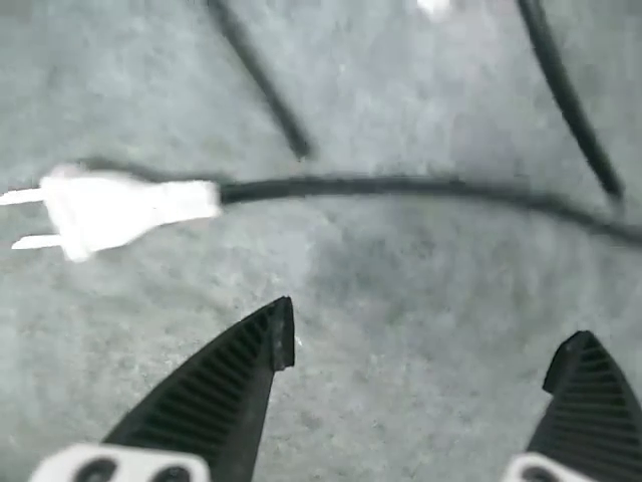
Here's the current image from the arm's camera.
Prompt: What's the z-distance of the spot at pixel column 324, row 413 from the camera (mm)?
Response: 156mm

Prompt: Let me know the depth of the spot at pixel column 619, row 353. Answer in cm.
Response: 15.0cm

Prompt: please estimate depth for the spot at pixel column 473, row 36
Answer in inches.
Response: 4.4in

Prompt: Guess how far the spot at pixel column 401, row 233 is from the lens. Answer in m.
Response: 0.132m

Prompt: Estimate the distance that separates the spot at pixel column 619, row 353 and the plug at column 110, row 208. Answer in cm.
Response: 16.5cm

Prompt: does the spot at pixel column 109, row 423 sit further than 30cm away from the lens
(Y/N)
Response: N

